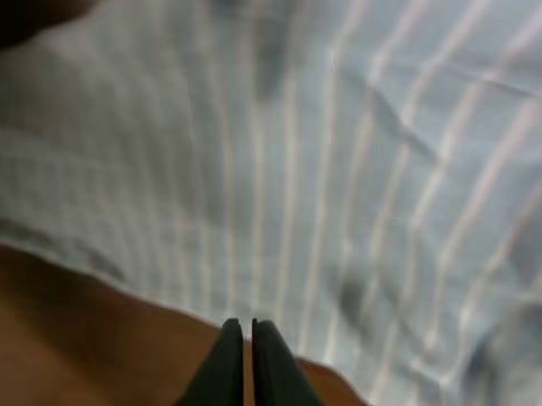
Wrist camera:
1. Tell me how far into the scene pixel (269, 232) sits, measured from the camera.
12.1 centimeters
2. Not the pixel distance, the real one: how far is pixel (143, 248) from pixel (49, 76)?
7.3 centimeters
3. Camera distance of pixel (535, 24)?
7.2 centimeters
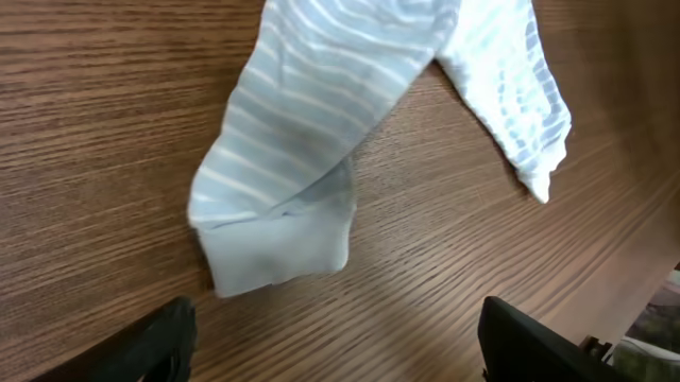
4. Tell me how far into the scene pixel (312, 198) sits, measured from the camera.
17.3 centimeters
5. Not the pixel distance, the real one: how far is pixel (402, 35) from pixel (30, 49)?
15.9 centimeters
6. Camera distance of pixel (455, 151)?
23.1 centimeters
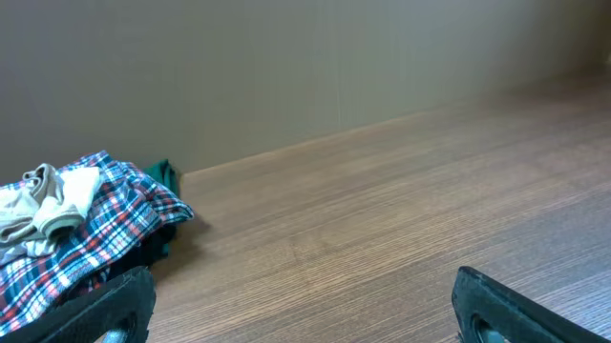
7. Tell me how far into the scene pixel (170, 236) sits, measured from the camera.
41.3 centimeters
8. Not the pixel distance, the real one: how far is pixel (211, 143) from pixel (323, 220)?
29.8 centimeters
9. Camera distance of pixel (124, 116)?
52.5 centimeters
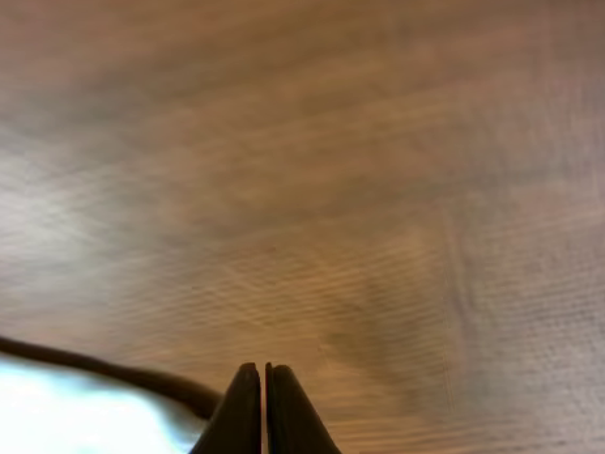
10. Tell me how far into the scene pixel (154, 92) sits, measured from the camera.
11.4 centimeters
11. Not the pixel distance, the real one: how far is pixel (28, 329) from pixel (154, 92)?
8.4 centimeters
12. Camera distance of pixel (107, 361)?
12.7 centimeters
